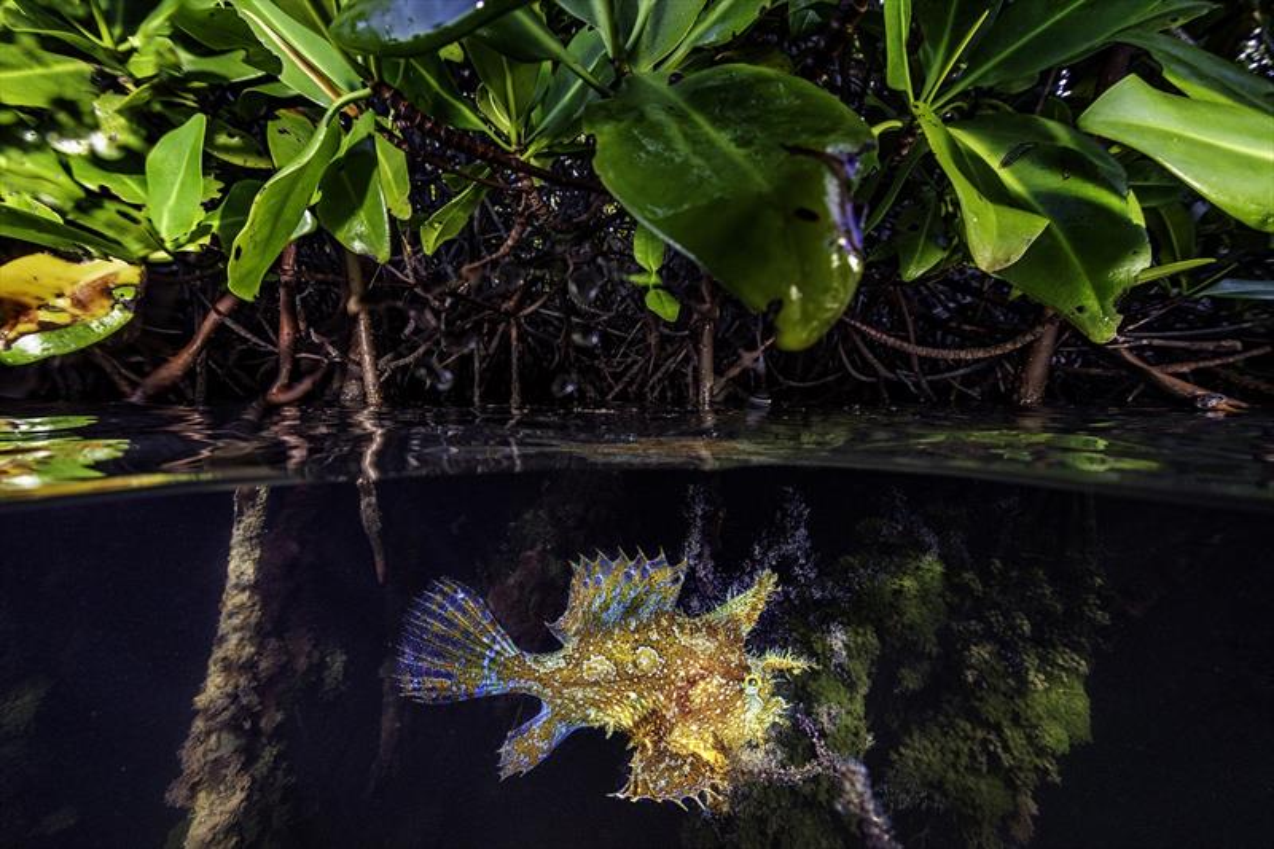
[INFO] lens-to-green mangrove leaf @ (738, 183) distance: 19.9 centimeters
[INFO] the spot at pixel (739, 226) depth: 19.2 centimeters
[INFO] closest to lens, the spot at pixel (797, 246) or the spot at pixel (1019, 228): the spot at pixel (797, 246)
